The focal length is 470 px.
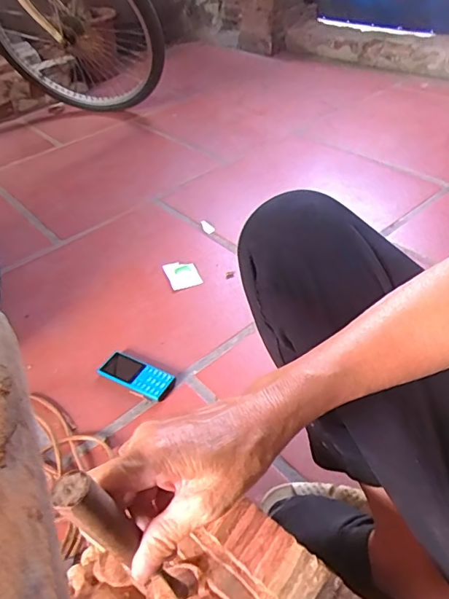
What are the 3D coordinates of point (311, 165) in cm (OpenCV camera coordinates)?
(23.9, -36.7, 128.7)

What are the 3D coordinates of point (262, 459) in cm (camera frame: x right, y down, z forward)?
(2.3, 9.7, 28.4)

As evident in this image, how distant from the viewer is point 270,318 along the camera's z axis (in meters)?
0.41

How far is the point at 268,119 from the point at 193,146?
0.28 metres

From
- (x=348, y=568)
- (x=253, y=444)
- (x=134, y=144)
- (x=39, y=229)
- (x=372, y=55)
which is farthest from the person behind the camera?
(x=372, y=55)

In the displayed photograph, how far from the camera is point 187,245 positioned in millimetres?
1022

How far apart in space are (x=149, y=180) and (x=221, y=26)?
5.171 feet

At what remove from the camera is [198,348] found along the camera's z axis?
80.5 centimetres

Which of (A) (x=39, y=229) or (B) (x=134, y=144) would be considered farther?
(B) (x=134, y=144)

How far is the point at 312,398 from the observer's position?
0.989ft

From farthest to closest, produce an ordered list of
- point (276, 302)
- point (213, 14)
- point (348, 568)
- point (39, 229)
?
point (213, 14), point (39, 229), point (348, 568), point (276, 302)

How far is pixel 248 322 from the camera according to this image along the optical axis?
842mm

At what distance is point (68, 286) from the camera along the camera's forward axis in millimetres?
957

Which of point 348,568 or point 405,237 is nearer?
point 348,568

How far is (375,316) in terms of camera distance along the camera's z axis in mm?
337

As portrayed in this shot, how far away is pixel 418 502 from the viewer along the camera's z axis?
0.36m

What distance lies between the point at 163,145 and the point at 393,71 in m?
1.00

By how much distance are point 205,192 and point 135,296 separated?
1.355 feet

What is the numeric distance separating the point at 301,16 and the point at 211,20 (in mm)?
505

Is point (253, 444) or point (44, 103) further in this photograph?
point (44, 103)

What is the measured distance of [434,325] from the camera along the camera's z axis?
32.5 centimetres

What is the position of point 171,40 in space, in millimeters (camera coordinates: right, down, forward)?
(-257, -1262, 2287)

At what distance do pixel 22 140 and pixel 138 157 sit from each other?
43.7 centimetres
